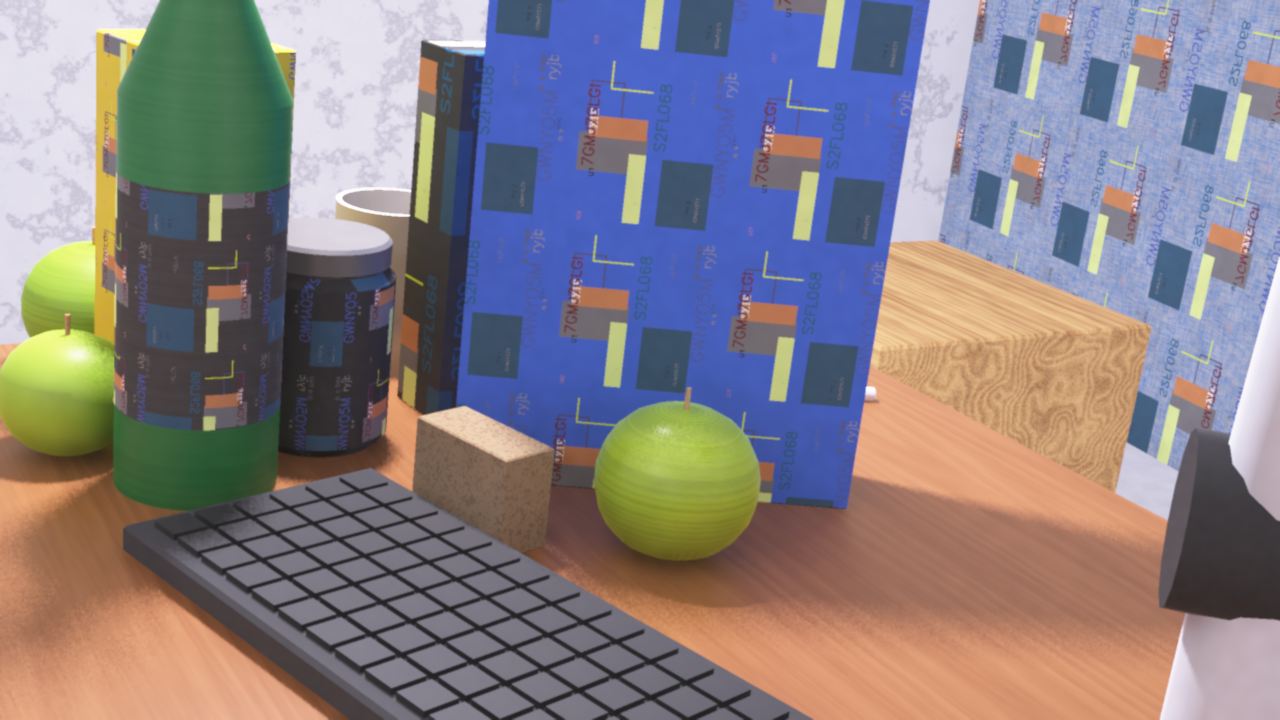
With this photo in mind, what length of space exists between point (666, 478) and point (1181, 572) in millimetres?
259

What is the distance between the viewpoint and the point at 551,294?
0.782 m

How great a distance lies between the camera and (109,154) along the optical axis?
0.811 m

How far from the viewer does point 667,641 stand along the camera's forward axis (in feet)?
2.102

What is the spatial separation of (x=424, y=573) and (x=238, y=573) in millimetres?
75

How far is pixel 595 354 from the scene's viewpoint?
2.601ft

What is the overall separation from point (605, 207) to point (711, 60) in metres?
0.086

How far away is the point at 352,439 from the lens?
0.815m

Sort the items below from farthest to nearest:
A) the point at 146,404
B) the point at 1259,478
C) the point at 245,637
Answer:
1. the point at 146,404
2. the point at 245,637
3. the point at 1259,478

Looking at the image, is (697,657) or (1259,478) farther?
(697,657)

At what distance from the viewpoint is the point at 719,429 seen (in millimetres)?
725

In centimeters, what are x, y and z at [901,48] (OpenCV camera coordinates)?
(12.3, -14.6, 75.4)

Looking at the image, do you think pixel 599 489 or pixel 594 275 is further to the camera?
pixel 594 275

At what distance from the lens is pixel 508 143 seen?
2.484ft

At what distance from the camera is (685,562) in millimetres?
746

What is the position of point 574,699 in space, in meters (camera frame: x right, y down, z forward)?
(-0.024, 0.124, 0.584)

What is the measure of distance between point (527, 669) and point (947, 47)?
3.827 metres

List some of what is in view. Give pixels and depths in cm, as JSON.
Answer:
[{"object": "box", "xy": [485, 475], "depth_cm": 72.0}, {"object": "jar", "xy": [335, 337], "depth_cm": 79.1}]
